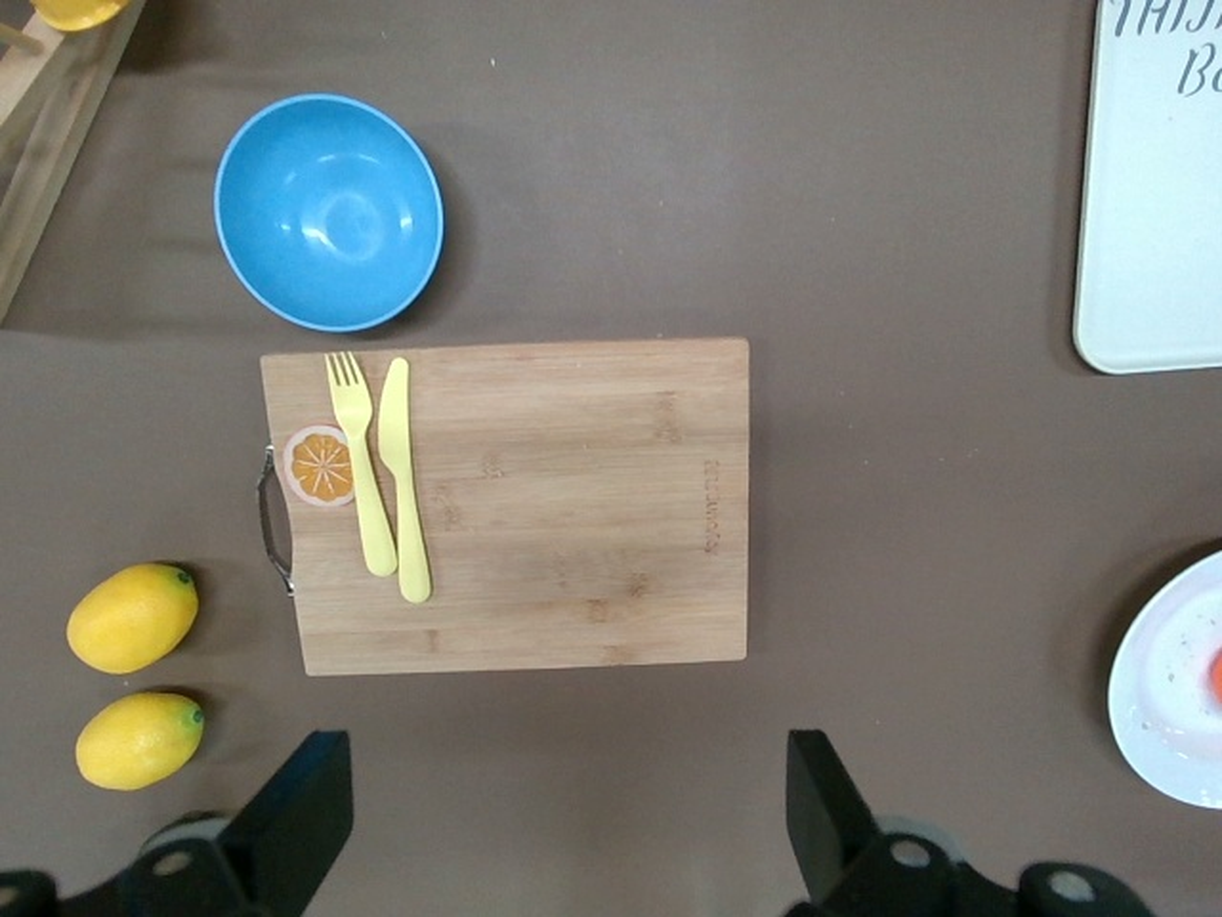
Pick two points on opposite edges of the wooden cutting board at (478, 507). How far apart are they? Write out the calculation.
Physical size ≈ 32.4 cm
Edges: (288, 514), (748, 499)
Size in the image = √((748 - 288)² + (514 - 499)²) = 460 px
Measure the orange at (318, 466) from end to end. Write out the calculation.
Physical size ≈ 5.5 cm
Edges: (318, 426), (318, 505)
Size in the image = 505 - 426 = 79 px
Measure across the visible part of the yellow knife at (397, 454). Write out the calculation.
Physical size ≈ 16.4 cm
Edges: (389, 372), (414, 602)
Size in the image = √((414 - 389)² + (602 - 372)²) = 231 px
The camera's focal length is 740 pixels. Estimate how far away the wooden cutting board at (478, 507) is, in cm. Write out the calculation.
Depth = focal length × physical size / size in the image = 740 × 32.4 / 460 = 52.1 cm
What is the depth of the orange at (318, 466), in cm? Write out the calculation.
Depth = focal length × physical size / size in the image = 740 × 5.5 / 79 = 51.5 cm
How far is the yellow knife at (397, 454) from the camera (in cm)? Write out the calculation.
Depth = focal length × physical size / size in the image = 740 × 16.4 / 231 = 52.5 cm
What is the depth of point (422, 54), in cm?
46.7
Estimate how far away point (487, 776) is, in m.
0.58
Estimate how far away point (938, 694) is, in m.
0.58
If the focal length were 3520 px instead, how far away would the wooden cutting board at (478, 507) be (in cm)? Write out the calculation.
Depth = focal length × physical size / size in the image = 3520 × 32.4 / 460 = 247.9 cm
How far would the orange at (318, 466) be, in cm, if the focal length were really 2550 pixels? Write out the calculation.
Depth = focal length × physical size / size in the image = 2550 × 5.5 / 79 = 177.5 cm
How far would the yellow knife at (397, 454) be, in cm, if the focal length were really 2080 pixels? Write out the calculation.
Depth = focal length × physical size / size in the image = 2080 × 16.4 / 231 = 147.7 cm
